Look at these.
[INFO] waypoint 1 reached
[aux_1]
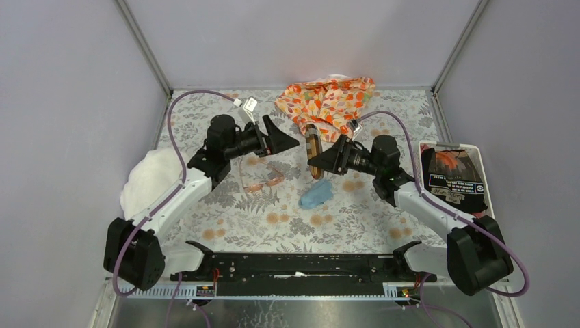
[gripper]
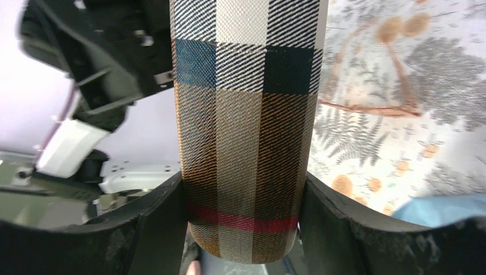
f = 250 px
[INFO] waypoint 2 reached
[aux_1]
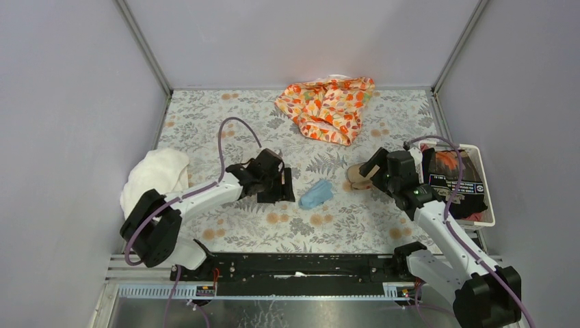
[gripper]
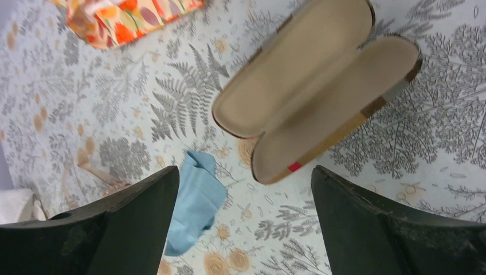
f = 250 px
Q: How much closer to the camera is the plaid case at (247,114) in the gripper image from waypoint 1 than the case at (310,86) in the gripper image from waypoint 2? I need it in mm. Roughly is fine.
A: 127 mm.
